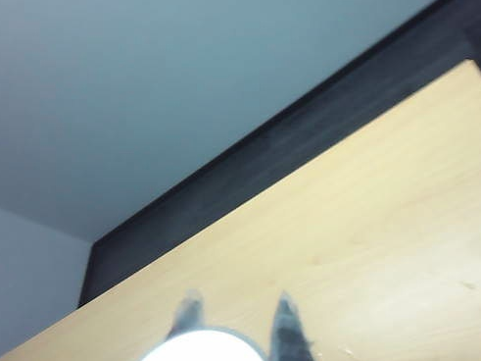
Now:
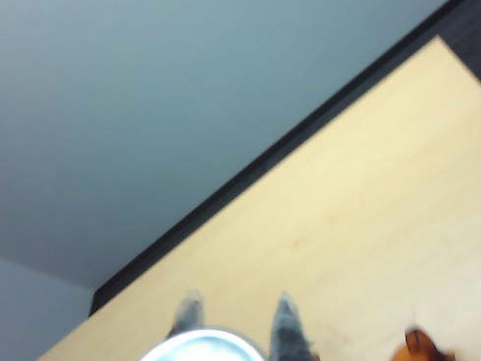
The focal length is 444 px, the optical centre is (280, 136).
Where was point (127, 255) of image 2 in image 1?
[126, 212]
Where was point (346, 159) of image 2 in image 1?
[367, 176]
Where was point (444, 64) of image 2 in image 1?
[475, 91]
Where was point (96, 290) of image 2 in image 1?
[94, 242]
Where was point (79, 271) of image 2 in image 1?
[78, 225]
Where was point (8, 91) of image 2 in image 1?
[9, 50]
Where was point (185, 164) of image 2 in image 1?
[187, 129]
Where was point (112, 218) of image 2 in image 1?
[112, 177]
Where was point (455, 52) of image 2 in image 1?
[468, 36]
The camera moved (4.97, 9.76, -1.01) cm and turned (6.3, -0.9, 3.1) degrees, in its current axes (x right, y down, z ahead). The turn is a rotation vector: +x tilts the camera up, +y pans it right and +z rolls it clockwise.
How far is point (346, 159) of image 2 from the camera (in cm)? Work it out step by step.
Same point in image 1: (367, 176)
Lens distortion: small
Without the rotation = (367, 176) rotated by (-6.3, 0.9, -3.1) degrees = (379, 221)
Parallax in y = 221 − 159 = 62 px
Pixels from centre = 221 − 136 = 85 px
Depth = (focal length × move down − pixels from centre × move ahead) / parallax = (444 × 9.76 − 85 × (-1.01)) / 62 = (4333.44 − (-85.85)) / 62 = 4419.29 / 62 = 71.3 cm
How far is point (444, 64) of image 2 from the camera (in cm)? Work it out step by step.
Same point in image 1: (475, 91)
Lens distortion: small
Without the rotation = (475, 91) rotated by (-6.3, 0.9, -3.1) degrees = (481, 129)
Parallax in y = 129 − 64 = 65 px
Pixels from centre = 129 − 136 = -7 px
Depth = (focal length × move down − pixels from centre × move ahead) / parallax = (444 × 9.76 − (-7) × (-1.01)) / 65 = (4333.44 − 7.07) / 65 = 4326.37 / 65 = 66.6 cm
